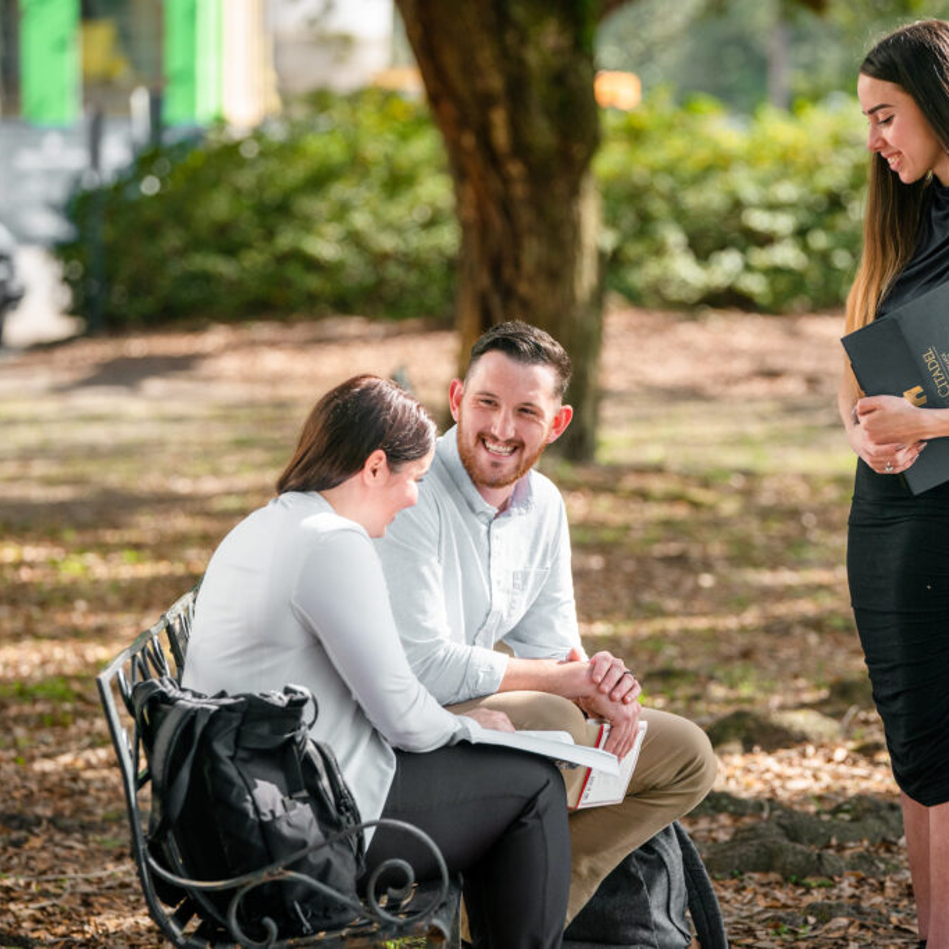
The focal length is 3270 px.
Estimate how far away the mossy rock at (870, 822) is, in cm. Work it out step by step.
Edges: (827, 813), (901, 813)
Real size ≈ 21.7 cm
Size in pixels = 901 − 827 = 74 px
Distance = focal length × real size ÷ size in pixels = 3270 × 21.7 ÷ 74 = 958.9 cm
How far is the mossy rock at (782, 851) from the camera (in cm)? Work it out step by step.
Edges: (705, 854), (842, 859)
Real size ≈ 37.7 cm
Size in pixels = √((842 − 705)² + (859 − 854)²) = 137 px
Distance = focal length × real size ÷ size in pixels = 3270 × 37.7 ÷ 137 = 899.8 cm
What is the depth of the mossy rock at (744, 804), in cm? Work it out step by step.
Edges: (701, 802), (785, 807)
Real size ≈ 25.9 cm
Size in pixels = √((785 − 701)² + (807 − 802)²) = 84 px
Distance = focal length × real size ÷ size in pixels = 3270 × 25.9 ÷ 84 = 1008.2 cm
